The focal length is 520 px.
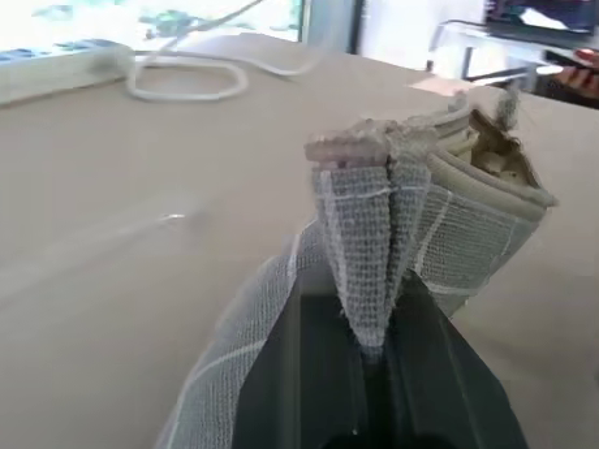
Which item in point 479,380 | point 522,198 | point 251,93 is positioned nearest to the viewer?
point 479,380

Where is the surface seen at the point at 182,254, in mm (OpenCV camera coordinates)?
(-60, 15, 264)

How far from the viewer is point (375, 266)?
66 millimetres

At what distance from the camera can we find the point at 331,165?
0.066 meters

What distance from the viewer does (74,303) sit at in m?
0.224

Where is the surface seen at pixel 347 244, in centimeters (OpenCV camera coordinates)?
(0.6, 0.3, 6.6)

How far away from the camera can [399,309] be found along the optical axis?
7.1 centimetres

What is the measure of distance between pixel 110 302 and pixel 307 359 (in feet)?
0.607

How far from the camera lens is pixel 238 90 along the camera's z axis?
1.753 feet

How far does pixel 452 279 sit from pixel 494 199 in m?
0.021

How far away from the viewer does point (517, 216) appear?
0.119 metres

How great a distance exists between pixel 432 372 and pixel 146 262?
0.704ft

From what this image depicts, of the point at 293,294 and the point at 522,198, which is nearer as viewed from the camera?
the point at 293,294

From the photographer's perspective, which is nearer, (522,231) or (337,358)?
(337,358)

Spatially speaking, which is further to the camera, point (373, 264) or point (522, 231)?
point (522, 231)

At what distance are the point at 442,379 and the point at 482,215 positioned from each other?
0.197ft

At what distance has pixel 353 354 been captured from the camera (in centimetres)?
6.4

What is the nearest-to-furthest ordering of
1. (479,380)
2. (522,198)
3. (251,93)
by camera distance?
1. (479,380)
2. (522,198)
3. (251,93)

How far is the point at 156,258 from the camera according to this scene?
0.853ft

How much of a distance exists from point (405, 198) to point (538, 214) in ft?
0.243

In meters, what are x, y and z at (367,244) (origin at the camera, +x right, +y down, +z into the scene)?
(0.009, 0.003, 0.066)

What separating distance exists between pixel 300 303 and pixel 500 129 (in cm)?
8.3

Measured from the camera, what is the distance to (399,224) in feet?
0.215
